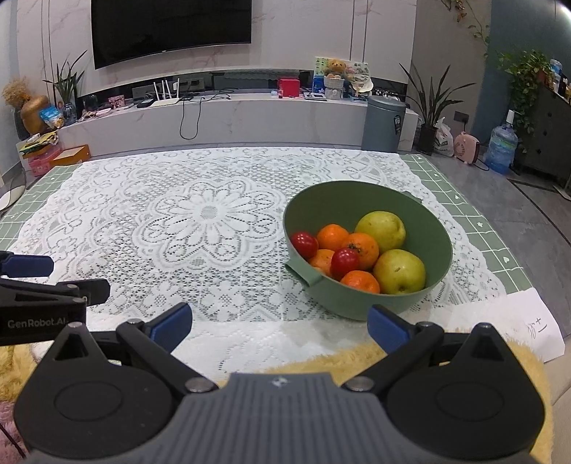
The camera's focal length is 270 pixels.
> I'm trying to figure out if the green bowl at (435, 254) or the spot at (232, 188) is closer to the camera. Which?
green bowl at (435, 254)
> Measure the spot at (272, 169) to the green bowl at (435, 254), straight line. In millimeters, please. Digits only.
382
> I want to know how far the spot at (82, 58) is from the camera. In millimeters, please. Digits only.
1396
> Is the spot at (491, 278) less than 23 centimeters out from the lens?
no
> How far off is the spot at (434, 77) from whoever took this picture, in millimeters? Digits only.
1710
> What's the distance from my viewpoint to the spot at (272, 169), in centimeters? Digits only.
57.1
